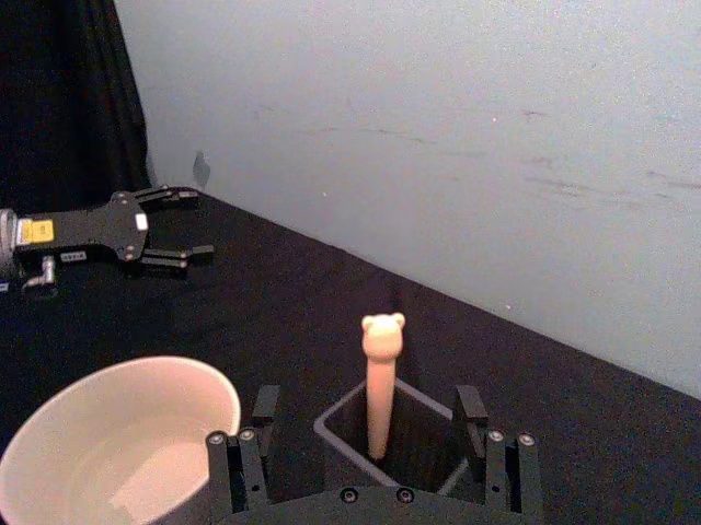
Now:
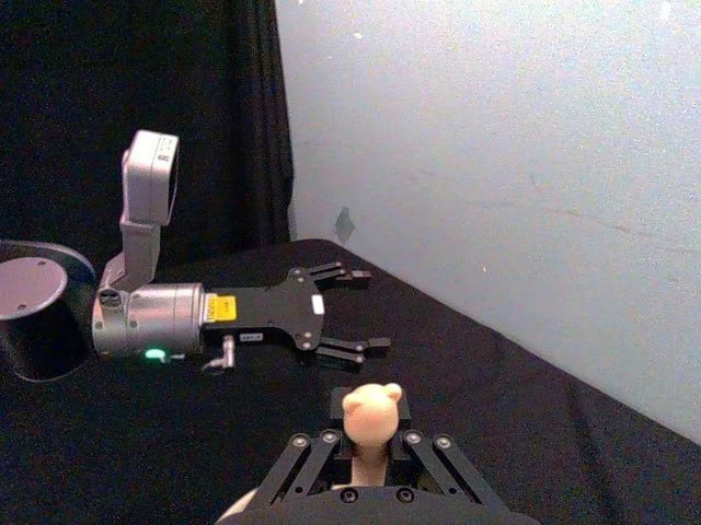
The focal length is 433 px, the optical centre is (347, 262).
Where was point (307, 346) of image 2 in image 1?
[129, 257]
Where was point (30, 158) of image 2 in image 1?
out of view
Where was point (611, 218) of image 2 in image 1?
[410, 132]
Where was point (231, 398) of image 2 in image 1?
[78, 329]
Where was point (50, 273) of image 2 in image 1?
out of view
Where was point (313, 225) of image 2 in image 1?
[173, 173]
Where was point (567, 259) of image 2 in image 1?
[384, 174]
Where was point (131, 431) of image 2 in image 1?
out of view
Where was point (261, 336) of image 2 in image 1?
[84, 254]
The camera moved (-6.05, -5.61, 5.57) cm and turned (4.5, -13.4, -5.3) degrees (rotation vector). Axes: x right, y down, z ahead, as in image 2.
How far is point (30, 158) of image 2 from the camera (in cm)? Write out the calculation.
Match in image 1: out of view, so can't triangulate
Depth by eye ≈ 78.2 cm
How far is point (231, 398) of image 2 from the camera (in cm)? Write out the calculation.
Match in image 1: (78, 329)
Lens distortion: small
With the camera's turn undone = (78, 329) rotated by (-4.5, 13.4, 5.3) degrees = (194, 337)
Disparity in y = 337 - 398 = -61 px
Pixels from centre = 337 - 262 = 75 px
Depth = (focal length * move down - pixels from centre * move ahead) / disparity = (433 * (-5.61) - 75 * 5.57) / (-61) = (-2429.13 - 417.75) / (-61) = -2846.88 / (-61) = 46.7 cm
